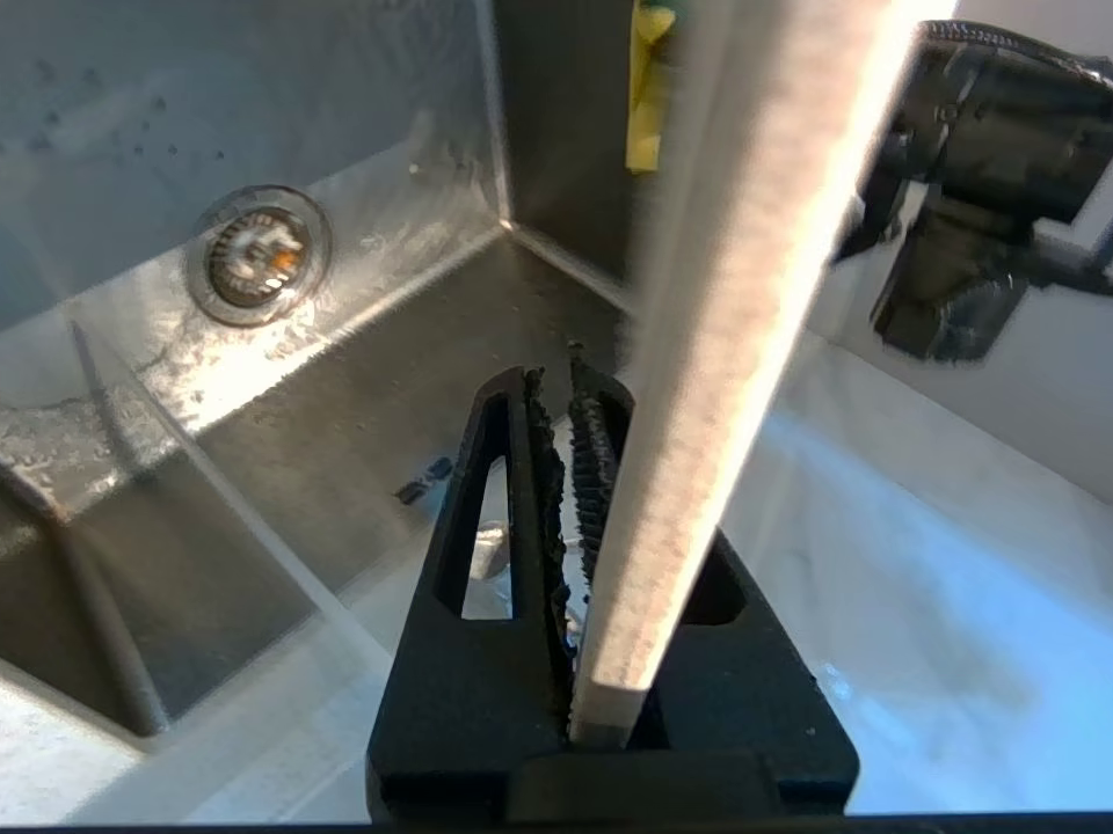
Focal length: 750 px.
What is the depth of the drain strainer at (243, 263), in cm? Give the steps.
Physical size: about 11.9 cm
Edge pixels: (195, 301), (317, 206)
Apparent size = sqrt((317 - 195)^2 + (301 - 206)^2) = 155 px
Distance from the camera = focal length * physical size / apparent size = 750 * 11.9 / 155 = 57.6 cm
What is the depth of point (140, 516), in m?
0.580
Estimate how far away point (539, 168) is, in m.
0.658
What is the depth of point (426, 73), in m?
0.575
